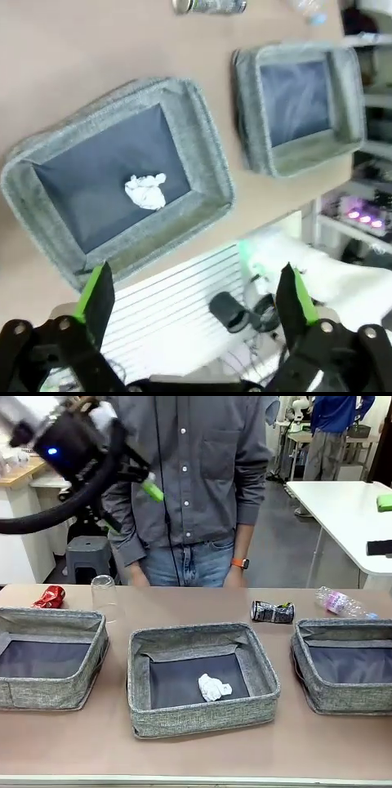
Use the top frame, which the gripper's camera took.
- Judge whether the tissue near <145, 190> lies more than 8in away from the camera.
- yes
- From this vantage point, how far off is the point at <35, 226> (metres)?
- 0.348m from the camera.
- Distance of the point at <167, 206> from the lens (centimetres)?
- Close to 48.4cm.
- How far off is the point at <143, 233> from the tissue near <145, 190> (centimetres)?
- About 7.4cm, straight-line.
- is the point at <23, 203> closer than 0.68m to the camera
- yes
